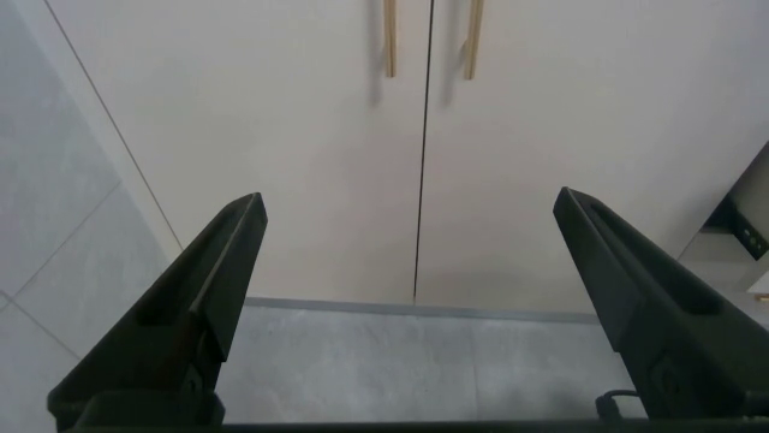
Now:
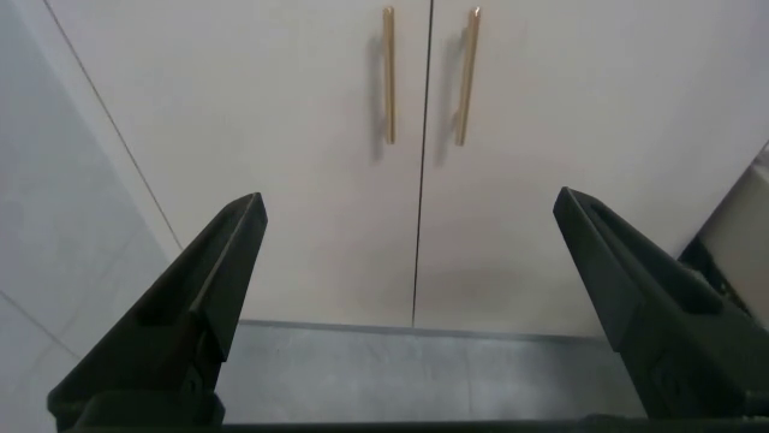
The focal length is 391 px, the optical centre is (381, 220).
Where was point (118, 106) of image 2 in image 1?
[86, 42]
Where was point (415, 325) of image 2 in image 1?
[416, 302]
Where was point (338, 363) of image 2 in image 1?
[334, 346]
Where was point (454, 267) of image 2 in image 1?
[459, 235]
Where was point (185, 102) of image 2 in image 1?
[161, 37]
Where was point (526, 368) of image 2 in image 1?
[535, 350]
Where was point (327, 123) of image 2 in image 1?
[320, 61]
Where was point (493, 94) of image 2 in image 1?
[505, 23]
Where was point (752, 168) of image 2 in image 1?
out of view
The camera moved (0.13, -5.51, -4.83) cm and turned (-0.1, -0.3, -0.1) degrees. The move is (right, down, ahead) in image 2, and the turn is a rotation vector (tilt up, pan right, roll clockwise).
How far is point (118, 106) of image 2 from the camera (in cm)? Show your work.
Same point in image 1: (86, 42)
Lens distortion: small
Corrected for the turn = (86, 42) rotated by (0.1, 0.3, 0.1) degrees = (89, 41)
Shift in y = 41 − 106 = -65 px
Pixels from centre = 41 − 220 = -179 px
Depth = (focal length × move down − pixels from centre × move ahead) / shift = (391 × (-5.51) − (-179) × (-4.83)) / (-65) = (-2154.41 − 864.57) / (-65) = -3018.98 / (-65) = 46.4 cm
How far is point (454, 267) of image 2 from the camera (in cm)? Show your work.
Same point in image 1: (459, 235)
Lens distortion: small
Corrected for the turn = (459, 235) rotated by (0.1, 0.3, 0.1) degrees = (461, 234)
Shift in y = 234 − 267 = -33 px
Pixels from centre = 234 − 220 = 14 px
Depth = (focal length × move down − pixels from centre × move ahead) / shift = (391 × (-5.51) − 14 × (-4.83)) / (-33) = (-2154.41 − (-67.62)) / (-33) = -2086.79 / (-33) = 63.2 cm
